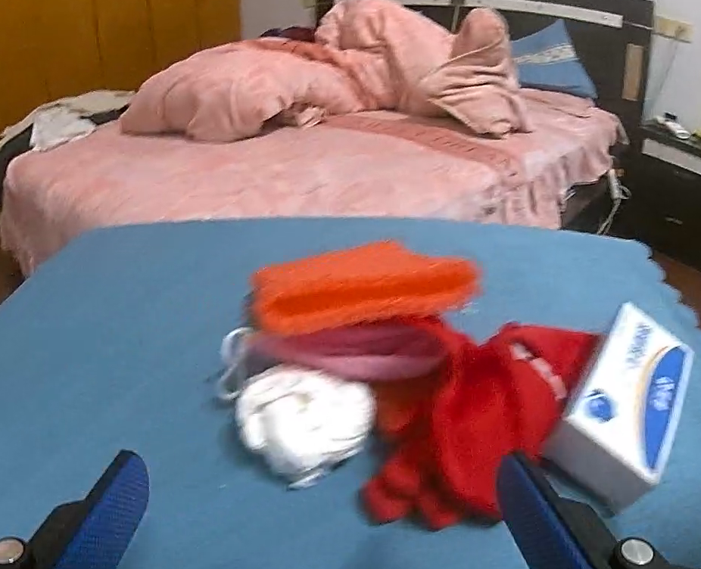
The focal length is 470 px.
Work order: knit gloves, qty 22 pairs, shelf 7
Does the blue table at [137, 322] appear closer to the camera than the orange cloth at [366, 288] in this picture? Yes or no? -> No
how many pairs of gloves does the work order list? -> 22 pairs
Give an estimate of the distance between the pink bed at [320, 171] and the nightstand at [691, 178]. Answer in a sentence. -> Going straight from the pink bed at [320, 171] to the nightstand at [691, 178] covers 150.4 cm.
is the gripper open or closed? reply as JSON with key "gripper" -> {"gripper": "open"}
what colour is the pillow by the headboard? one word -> Blue
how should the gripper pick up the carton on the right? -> Grip opposite sides gently, don't crush it
